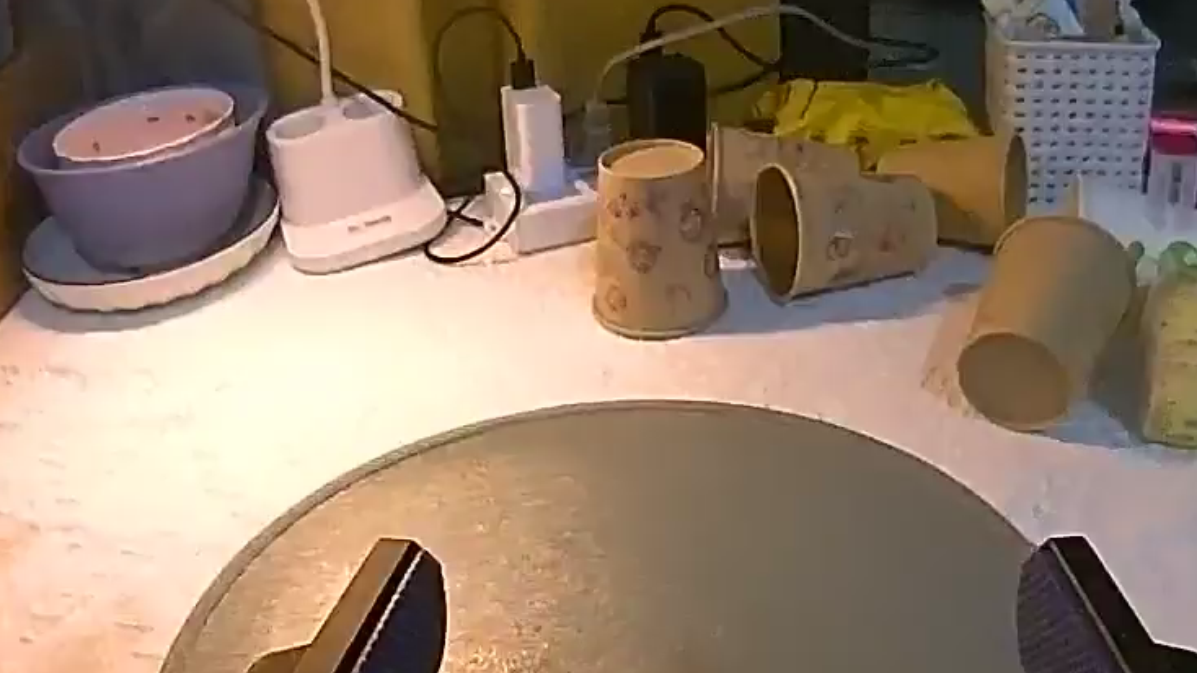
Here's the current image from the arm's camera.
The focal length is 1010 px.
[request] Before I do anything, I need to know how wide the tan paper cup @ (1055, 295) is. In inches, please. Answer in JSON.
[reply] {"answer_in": 2.3}
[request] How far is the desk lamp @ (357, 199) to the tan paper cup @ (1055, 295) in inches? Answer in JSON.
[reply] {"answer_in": 16.5}
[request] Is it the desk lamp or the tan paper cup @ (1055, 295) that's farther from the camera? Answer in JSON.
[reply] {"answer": "desk lamp"}
